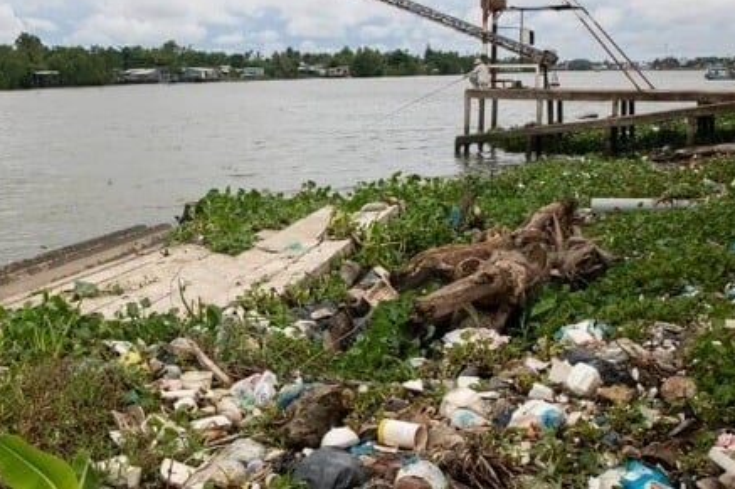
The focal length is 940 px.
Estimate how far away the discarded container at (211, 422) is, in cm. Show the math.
Edge pixels: (190, 425), (231, 421)
Actual size ≈ 20.7 cm
Size in the image = √((231 - 190)² + (425 - 421)²) = 41 px
Distance = focal length · actual size / size in the image = 940 · 20.7 / 41 = 474.6 cm
